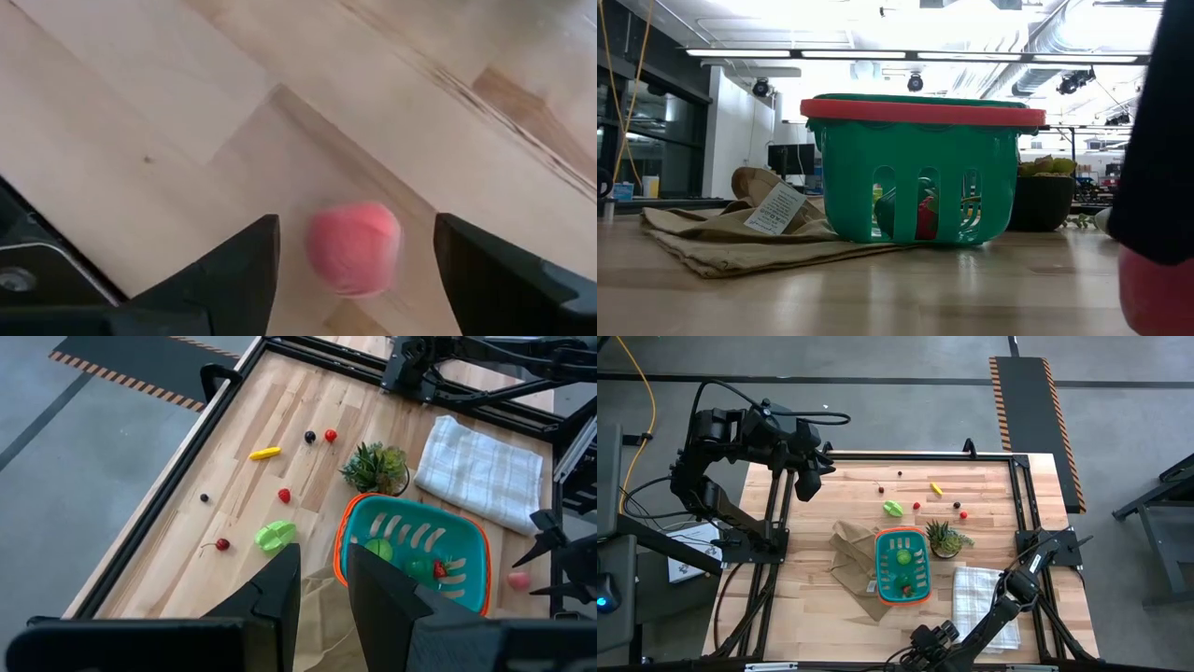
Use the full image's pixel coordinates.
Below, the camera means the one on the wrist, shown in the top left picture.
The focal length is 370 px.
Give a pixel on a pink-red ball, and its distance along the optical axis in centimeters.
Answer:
(353, 246), 10.5 centimeters

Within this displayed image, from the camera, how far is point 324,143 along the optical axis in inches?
5.40

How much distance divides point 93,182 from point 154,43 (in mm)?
58

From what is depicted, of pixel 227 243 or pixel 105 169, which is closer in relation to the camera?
pixel 227 243

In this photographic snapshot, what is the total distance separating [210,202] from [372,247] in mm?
64

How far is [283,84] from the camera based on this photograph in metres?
0.142

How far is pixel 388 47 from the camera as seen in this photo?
14.0cm

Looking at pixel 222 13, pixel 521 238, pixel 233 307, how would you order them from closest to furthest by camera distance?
1. pixel 233 307
2. pixel 521 238
3. pixel 222 13

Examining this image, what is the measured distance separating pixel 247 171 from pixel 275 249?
48 millimetres

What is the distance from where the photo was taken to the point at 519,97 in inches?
5.22

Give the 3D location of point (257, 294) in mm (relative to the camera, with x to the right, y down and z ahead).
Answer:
(-9, 28, 82)

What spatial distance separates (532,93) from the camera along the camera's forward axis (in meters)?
0.132

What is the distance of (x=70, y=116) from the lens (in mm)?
149

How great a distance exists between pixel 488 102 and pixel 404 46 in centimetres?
3.8

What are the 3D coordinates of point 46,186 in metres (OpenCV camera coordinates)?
(-0.093, 0.007, 0.145)

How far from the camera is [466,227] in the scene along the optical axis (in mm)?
91

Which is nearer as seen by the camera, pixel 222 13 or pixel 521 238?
pixel 521 238

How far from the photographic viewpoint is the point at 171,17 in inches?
5.94
